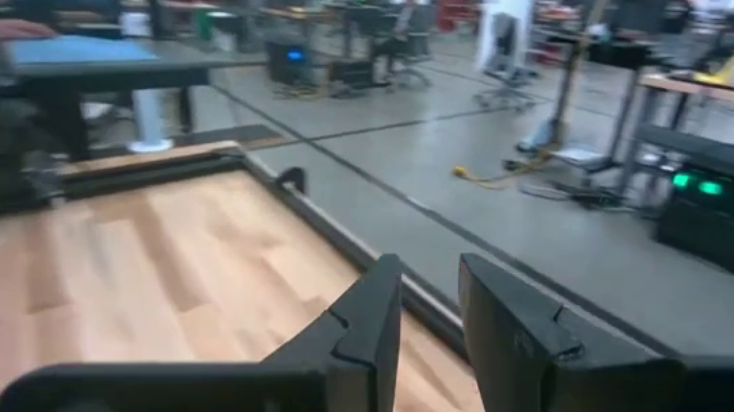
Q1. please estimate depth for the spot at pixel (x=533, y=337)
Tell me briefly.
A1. It's 0.07 meters away.

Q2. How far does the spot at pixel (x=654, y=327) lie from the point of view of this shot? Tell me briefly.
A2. Close to 1.80 meters.

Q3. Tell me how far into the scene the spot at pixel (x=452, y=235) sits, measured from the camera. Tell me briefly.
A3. 2.43 meters from the camera.

